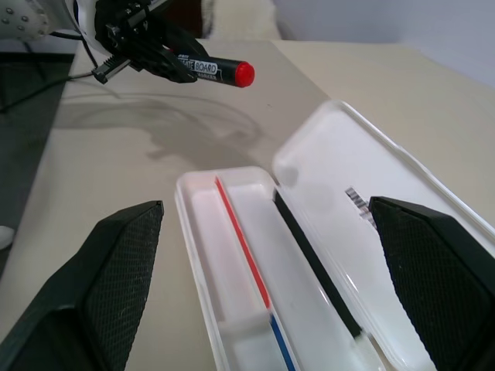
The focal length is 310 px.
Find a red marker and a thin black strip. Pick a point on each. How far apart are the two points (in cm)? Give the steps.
Red marker: at (224, 71), depth ≈ 23.7 cm
Thin black strip: at (354, 328), depth ≈ 18.9 cm
Gap across the image ≈ 19.7 cm
Depth gap = 23.7 − 18.9 = 4.8 cm
Distance = √(gap across the image² + depth gap²) = √(19.7² + 4.8²) = 20.3 cm
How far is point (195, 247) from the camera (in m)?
0.230
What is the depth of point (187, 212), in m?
0.258
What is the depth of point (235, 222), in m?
0.251
